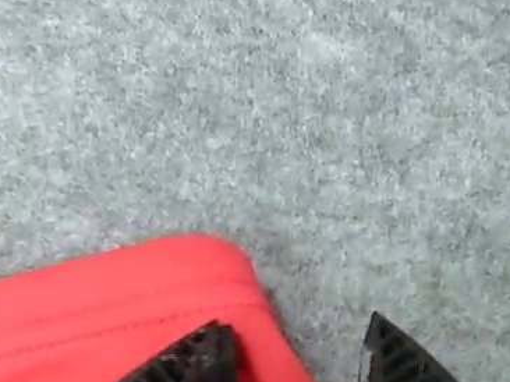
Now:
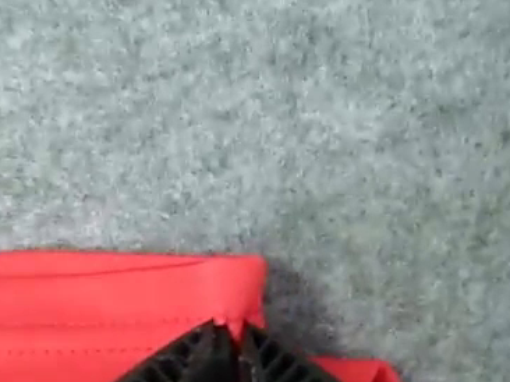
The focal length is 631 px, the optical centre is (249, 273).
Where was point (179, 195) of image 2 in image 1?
[315, 323]
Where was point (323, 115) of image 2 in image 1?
[460, 296]
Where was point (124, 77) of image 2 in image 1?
[299, 207]
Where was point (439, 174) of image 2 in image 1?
out of view
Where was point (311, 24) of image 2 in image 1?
[470, 219]
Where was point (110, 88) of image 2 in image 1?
[284, 211]
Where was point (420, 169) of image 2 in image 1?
out of view
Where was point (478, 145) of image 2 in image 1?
out of view
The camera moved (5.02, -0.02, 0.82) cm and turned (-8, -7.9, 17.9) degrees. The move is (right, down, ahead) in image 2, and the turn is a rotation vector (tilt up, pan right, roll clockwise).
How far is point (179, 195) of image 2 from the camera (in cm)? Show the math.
In image 1: (315, 323)
Lens distortion: small
Corrected for the turn = (315, 323) rotated by (8, 7.9, -17.9) degrees = (402, 199)
Disparity in x = 402 - 179 = 223 px
Pixels from centre = 402 - 249 = 153 px
Depth = (focal length · move right - pixels from centre · move ahead) / disparity = (631 · 5.02 - 153 · 0.82) / 223 = (3167.62 - 125.46) / 223 = 3042.16 / 223 = 13.6 cm
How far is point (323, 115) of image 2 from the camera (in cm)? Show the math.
In image 1: (460, 296)
Lens distortion: small
Corrected for the turn = (460, 296) rotated by (8, 7.9, -17.9) degrees = (546, 123)
Disparity in x = 546 - 323 = 223 px
Pixels from centre = 546 - 249 = 297 px
Depth = (focal length · move right - pixels from centre · move ahead) / disparity = (631 · 5.02 - 297 · 0.82) / 223 = (3167.62 - 243.54) / 223 = 2924.08 / 223 = 13.1 cm
